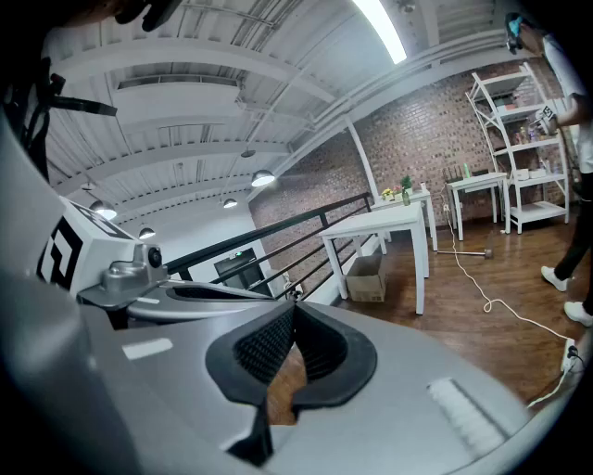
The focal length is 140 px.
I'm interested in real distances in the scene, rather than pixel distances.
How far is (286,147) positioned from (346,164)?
1590mm

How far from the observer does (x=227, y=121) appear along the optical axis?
1.769 meters

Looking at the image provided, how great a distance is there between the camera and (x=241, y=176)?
387.1 cm

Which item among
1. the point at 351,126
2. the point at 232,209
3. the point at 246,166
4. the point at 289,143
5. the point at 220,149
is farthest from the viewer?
the point at 232,209

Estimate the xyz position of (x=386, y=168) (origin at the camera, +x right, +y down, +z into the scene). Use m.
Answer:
(1.296, -0.942, 1.757)

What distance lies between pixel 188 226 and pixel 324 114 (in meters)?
4.984

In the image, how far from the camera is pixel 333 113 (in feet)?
6.026

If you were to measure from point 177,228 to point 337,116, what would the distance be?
17.641 feet

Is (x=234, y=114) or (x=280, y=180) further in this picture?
(x=280, y=180)

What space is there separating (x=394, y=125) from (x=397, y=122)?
5.6cm

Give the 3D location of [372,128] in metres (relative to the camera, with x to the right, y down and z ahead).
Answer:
(1.097, -1.555, 1.670)

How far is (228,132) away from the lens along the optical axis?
2.017 m

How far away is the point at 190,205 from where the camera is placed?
4065 mm

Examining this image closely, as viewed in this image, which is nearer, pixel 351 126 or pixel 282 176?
pixel 351 126

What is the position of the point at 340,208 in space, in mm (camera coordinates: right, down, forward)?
(809, -467, 2622)

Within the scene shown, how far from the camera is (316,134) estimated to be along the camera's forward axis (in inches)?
93.33

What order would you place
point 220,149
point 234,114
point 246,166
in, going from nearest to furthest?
point 234,114, point 220,149, point 246,166

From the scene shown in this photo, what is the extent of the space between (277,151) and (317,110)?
4.038 ft

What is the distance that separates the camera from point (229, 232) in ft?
15.888

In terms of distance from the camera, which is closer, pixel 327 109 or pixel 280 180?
pixel 327 109

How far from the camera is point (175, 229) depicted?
3.764 meters

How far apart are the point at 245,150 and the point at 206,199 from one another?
9.736 ft

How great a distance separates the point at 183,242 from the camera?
3.909 meters
